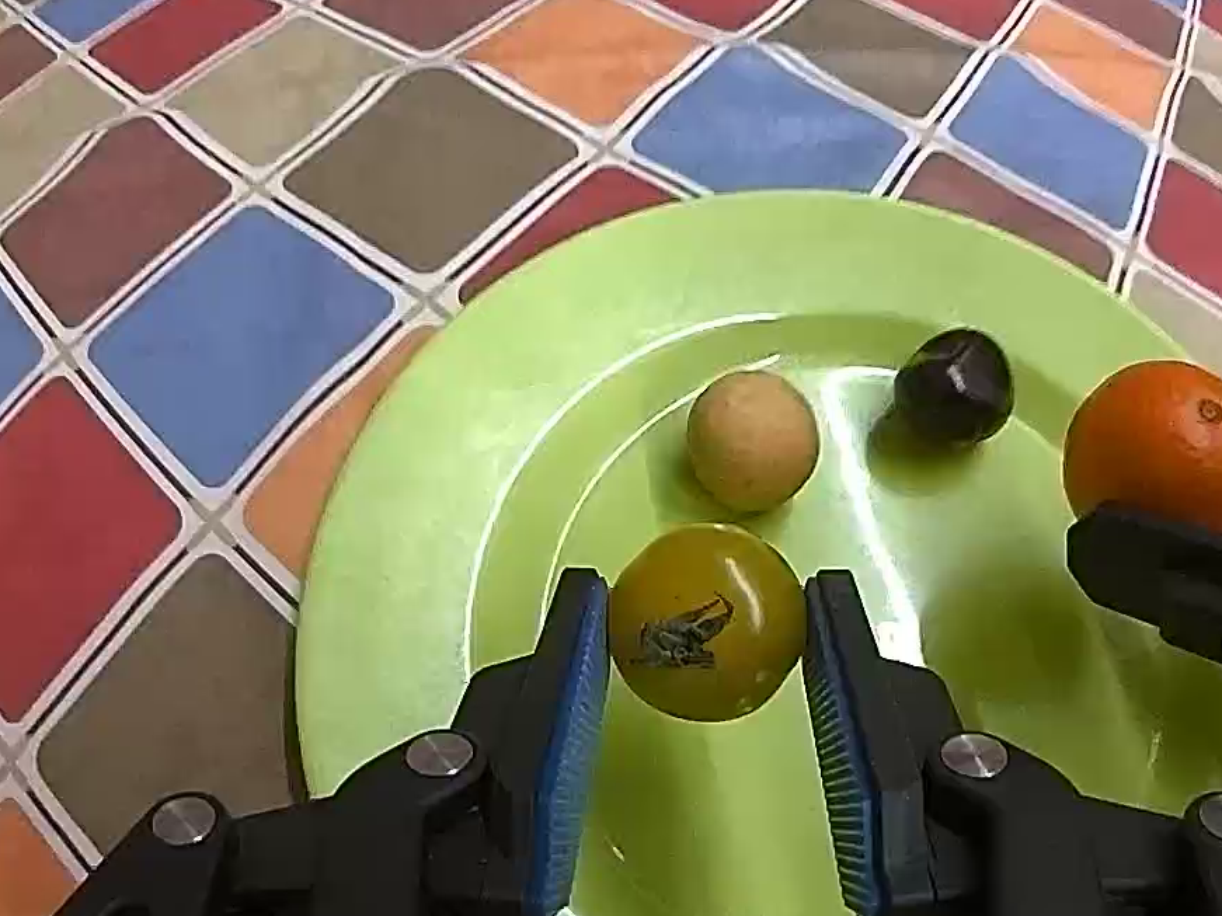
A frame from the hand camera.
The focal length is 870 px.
(1) is the pale tan round fruit at (749, 438) thinner than 10 millimetres across
Solution: No
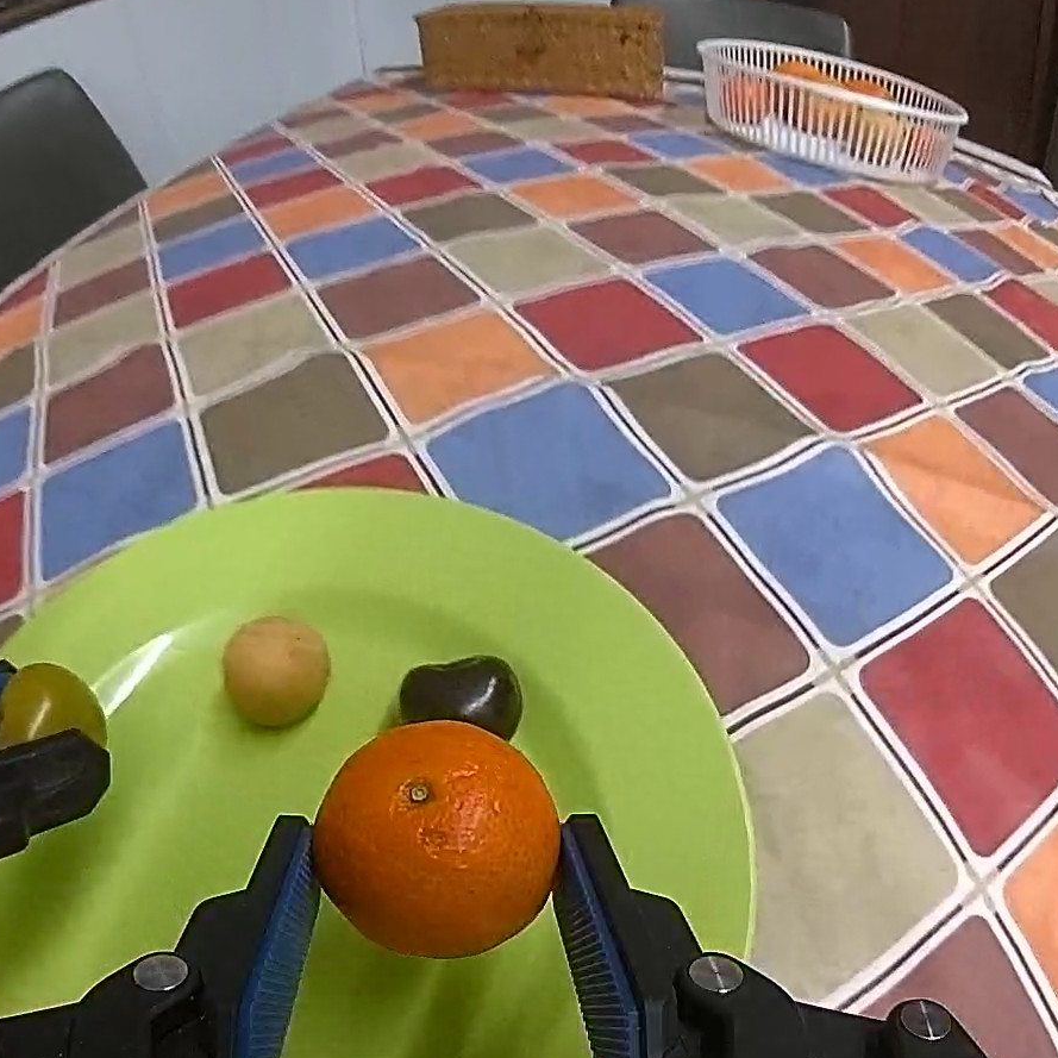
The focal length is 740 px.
(2) is the tan fruit at (276, 668) thinner than 60 millimetres across
Solution: Yes
